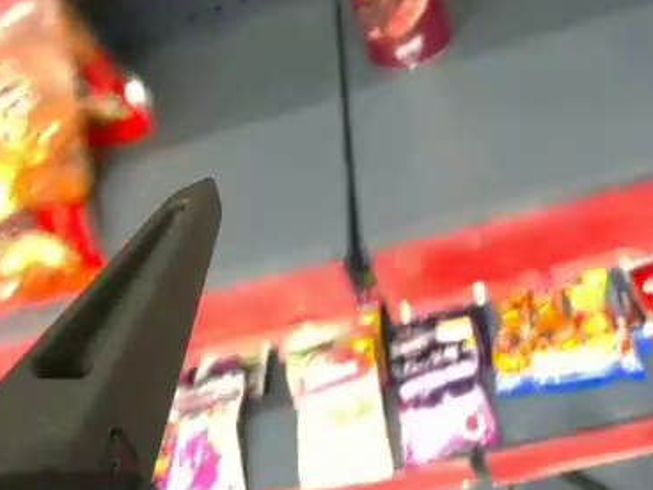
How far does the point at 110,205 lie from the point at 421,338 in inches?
16.31

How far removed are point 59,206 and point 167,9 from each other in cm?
24.7

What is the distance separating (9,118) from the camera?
394mm

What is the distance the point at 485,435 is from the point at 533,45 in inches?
16.87

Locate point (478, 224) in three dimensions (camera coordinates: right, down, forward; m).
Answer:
(0.082, -0.011, 0.308)

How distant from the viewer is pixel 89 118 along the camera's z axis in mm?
476

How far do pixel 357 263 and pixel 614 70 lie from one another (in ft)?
0.64

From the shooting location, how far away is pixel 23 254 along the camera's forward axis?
382 millimetres

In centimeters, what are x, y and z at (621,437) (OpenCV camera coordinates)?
(31.6, 20.7, 59.2)

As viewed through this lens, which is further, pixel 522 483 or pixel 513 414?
pixel 522 483

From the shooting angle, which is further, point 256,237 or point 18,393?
point 256,237

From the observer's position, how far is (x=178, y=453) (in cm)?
74.3

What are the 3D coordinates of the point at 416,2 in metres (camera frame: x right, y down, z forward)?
(0.059, -0.158, 0.373)

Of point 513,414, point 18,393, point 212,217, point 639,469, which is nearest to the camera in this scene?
point 18,393

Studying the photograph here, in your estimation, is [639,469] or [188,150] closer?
[188,150]

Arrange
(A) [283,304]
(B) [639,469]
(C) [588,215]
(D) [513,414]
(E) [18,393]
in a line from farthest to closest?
(B) [639,469] → (D) [513,414] → (A) [283,304] → (C) [588,215] → (E) [18,393]

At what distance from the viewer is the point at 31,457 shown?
0.07m

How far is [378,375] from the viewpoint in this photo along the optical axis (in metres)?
0.70

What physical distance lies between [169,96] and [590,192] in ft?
1.16

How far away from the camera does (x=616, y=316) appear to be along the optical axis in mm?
623

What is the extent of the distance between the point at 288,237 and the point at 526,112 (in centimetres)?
16.1

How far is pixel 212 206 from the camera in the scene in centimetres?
12.4

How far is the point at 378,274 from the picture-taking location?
1.084ft
